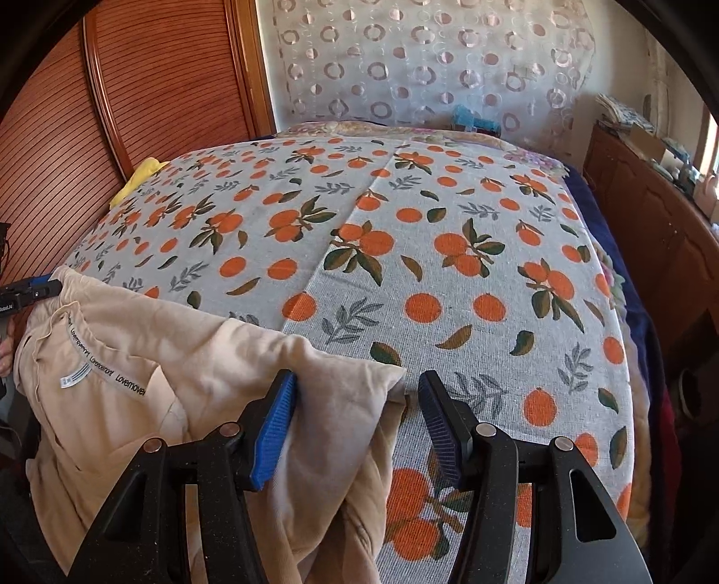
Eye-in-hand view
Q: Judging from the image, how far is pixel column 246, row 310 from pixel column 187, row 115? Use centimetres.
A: 109.5 centimetres.
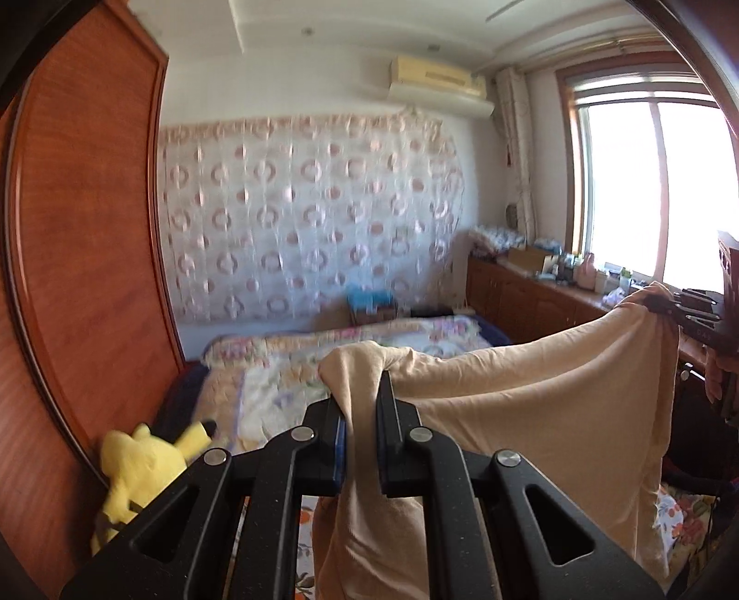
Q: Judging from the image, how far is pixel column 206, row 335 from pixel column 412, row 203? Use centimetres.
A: 176.9 centimetres.
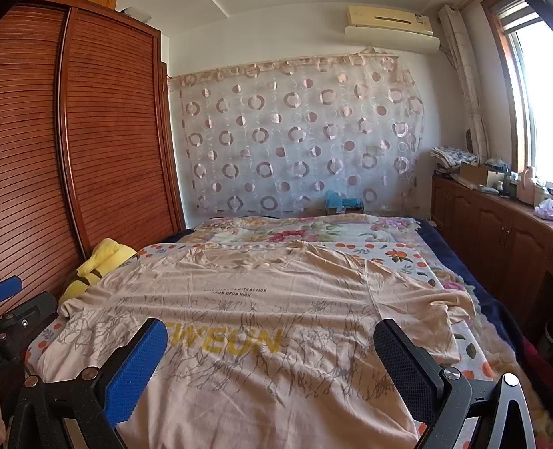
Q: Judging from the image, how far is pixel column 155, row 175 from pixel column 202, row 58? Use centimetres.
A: 147.2 centimetres.
